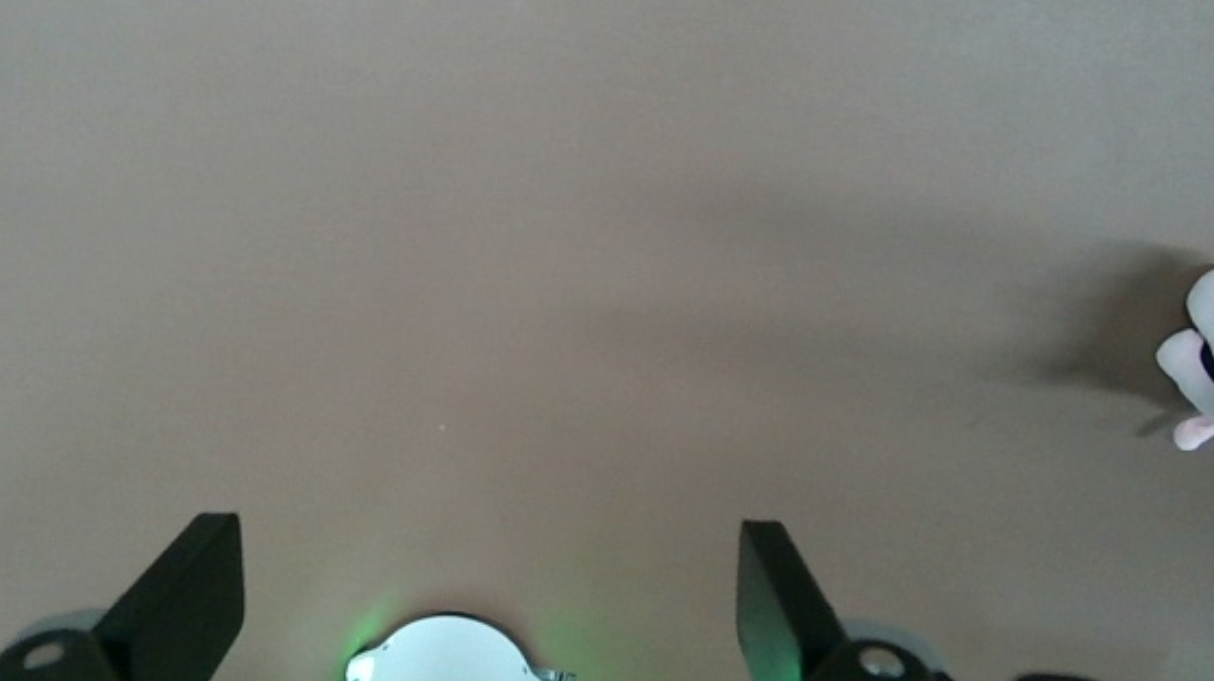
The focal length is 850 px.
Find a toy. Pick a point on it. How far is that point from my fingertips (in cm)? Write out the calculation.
Where the fingertips would meet: at (490, 573), depth: about 16.4 cm
Toy: at (1197, 355), depth: about 61.3 cm
Forward = object depth - fingertip depth = 61.3 - 16.4 = 44.9 cm
Right of the fingertips: about 49.0 cm
Down from the fingertips: about 1.2 cm
Straight-line distance = sqrt(forward^2 + right^2 + down^2) = sqrt(44.9^2 + 49.0^2 + 1.2^2) = 66.5 cm
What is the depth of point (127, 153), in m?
0.636
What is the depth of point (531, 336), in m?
0.657
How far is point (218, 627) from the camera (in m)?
0.143
